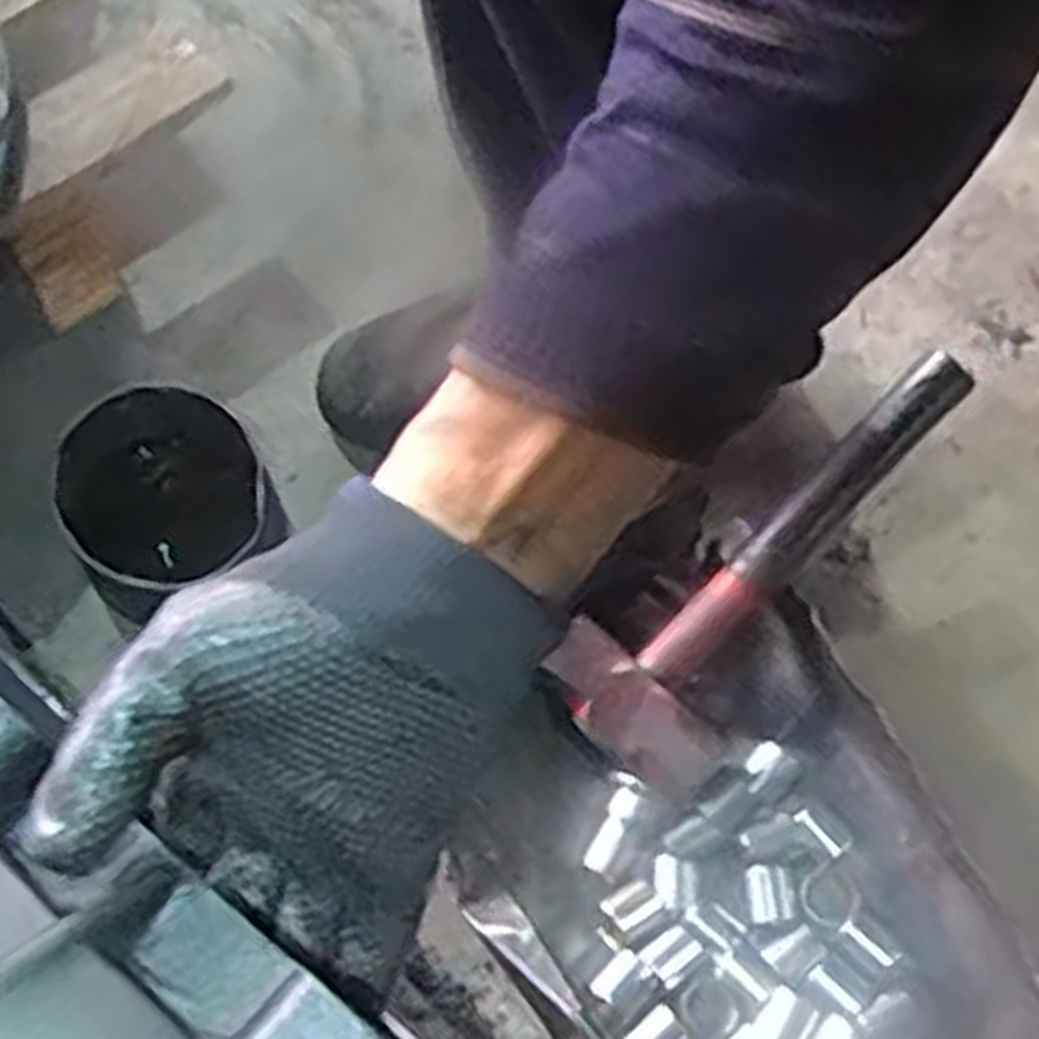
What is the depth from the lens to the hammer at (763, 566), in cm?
63.7
